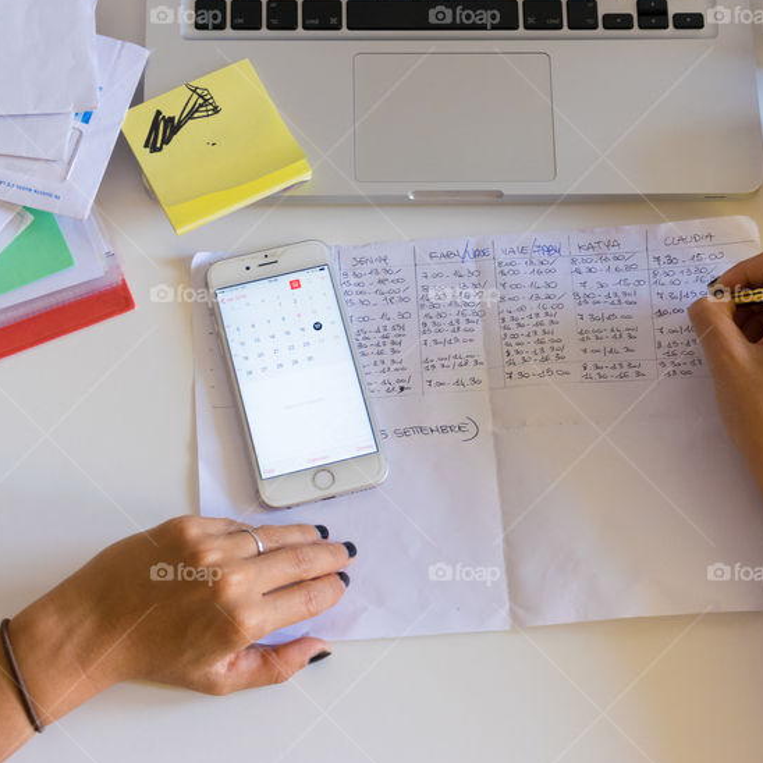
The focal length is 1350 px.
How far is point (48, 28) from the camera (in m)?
0.708
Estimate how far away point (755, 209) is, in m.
0.732
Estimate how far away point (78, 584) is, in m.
0.646
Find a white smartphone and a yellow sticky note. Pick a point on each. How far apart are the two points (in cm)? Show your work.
White smartphone: at (295, 375), depth ≈ 69.7 cm
Yellow sticky note: at (213, 146), depth ≈ 71.3 cm
Gap across the image ≈ 12.8 cm
Depth gap = 71.3 − 69.7 = 1.6 cm
Straight-line distance = √(gap across the image² + depth gap²) = √(12.8² + 1.6²) = 12.9 cm
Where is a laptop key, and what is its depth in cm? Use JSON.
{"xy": [433, 14], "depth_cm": 72.5}
